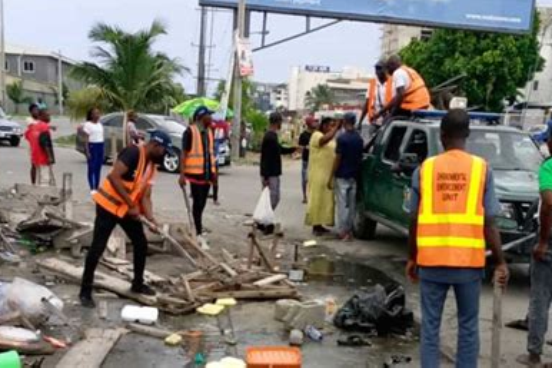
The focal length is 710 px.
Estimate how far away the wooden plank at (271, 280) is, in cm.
708.6
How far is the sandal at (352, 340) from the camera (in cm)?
570.3
